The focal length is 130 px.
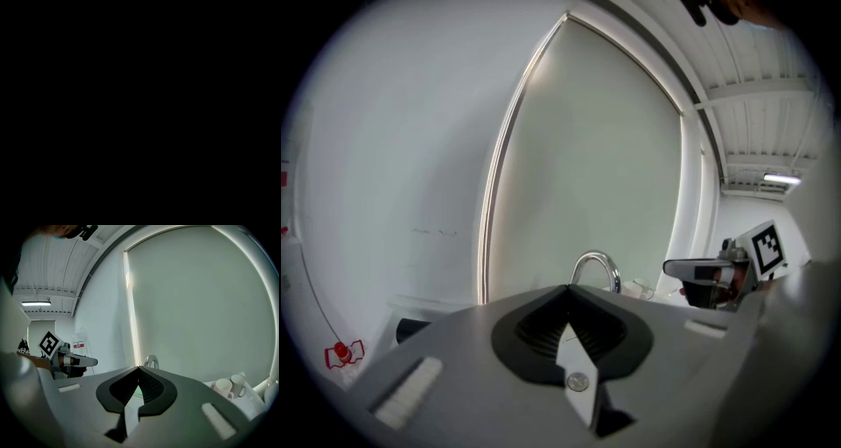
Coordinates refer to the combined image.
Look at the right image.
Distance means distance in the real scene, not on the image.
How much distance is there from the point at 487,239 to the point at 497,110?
37.6 centimetres

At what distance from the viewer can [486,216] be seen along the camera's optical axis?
1.237 feet

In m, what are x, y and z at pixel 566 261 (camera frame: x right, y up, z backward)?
(0.018, -0.160, -0.540)

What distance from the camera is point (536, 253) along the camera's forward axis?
1.567 ft

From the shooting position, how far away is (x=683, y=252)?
1046 mm

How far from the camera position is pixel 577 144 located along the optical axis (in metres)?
0.482

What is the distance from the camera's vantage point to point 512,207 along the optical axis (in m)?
0.419

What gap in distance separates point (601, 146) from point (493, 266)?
65.3cm

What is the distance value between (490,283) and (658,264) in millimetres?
1249

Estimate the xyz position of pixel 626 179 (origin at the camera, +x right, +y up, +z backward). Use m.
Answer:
(0.335, 0.226, -0.628)

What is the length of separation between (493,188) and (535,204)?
148 mm

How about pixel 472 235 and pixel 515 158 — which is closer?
pixel 472 235

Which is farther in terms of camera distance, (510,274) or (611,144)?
(611,144)

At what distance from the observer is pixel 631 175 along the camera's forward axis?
0.639 metres

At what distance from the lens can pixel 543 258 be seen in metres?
0.493

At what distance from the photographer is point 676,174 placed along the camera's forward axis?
37.02 inches

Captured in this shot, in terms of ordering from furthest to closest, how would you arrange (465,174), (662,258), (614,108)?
1. (662,258)
2. (614,108)
3. (465,174)
